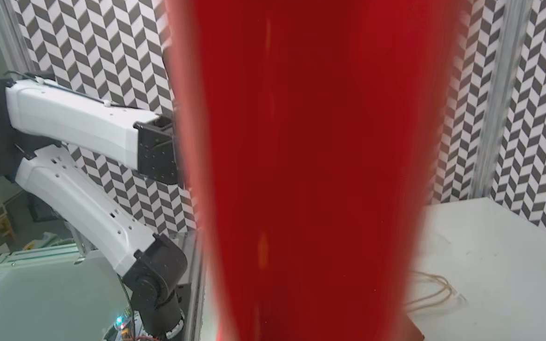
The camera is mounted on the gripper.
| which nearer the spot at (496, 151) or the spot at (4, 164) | The spot at (4, 164). |
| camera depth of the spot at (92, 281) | 58.5 centimeters. |
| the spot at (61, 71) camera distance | 61.4 centimeters. |
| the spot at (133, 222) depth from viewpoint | 41.0 centimeters. |
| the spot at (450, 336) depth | 46.2 centimeters. |
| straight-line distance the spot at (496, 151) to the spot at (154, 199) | 80.4 centimeters. |
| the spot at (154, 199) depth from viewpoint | 70.3 centimeters. |
